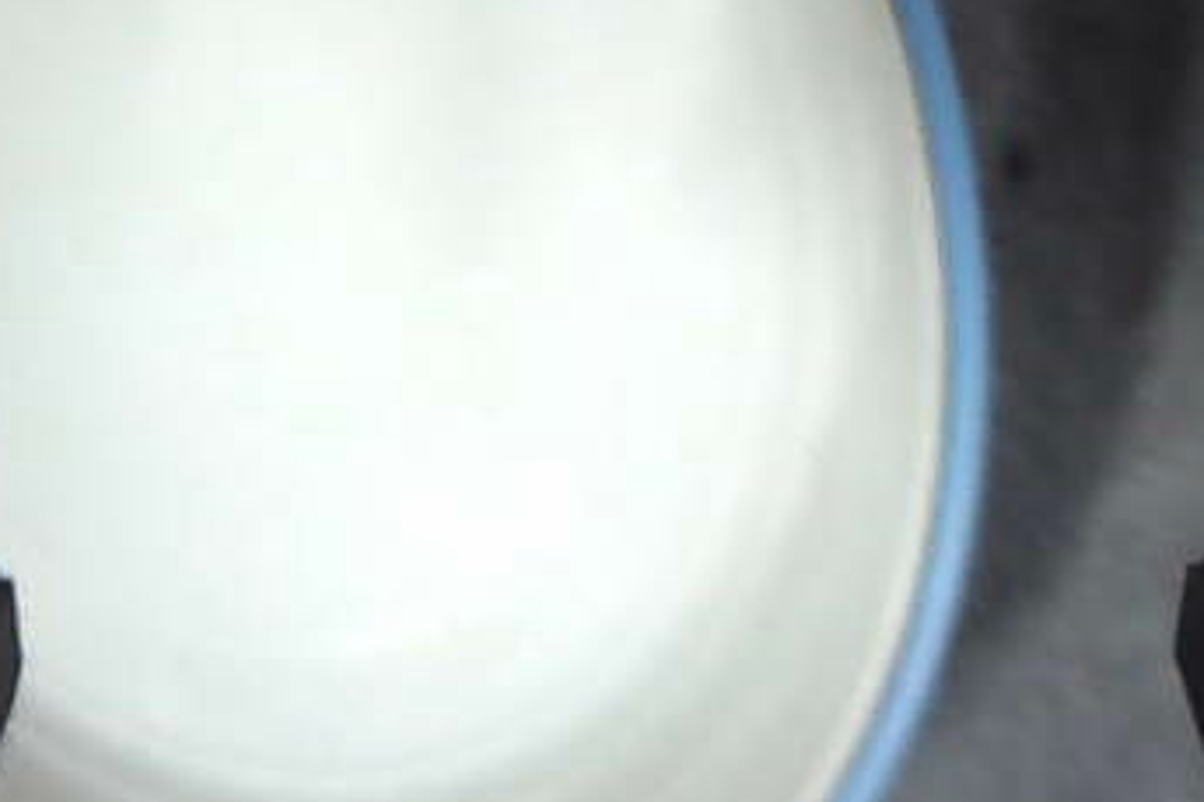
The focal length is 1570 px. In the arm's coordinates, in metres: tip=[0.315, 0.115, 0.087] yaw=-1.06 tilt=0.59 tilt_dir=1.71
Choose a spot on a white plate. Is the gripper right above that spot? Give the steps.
White plate: pixel (222, 169)
Spot straight below the gripper: (859, 451)
Error right in the picture ~ -0.089 m
Error up in the picture ~ 0.023 m
Picture right, in the arm's axes = (cos(yaw), sin(yaw)) = (cos(-1.06), sin(-1.06)) = (0.489, -0.872)
Picture up, in the arm's axes = (-sin(yaw), cos(yaw)) = (0.872, 0.489)
Move = error right * picture right + error up * picture up = -0.089 * (0.489, -0.872) + 0.023 * (0.872, 0.489) = (-0.023, 0.089) m
Goal = tip + move = (0.315, 0.115) + (-0.023, 0.089) = (0.292, 0.204) m
Length of the move = sqrt((-0.023)**2 + 0.089**2) = 0.092 m
Lined up (within 0.02 m)? 0.092 >= 0.02, so no
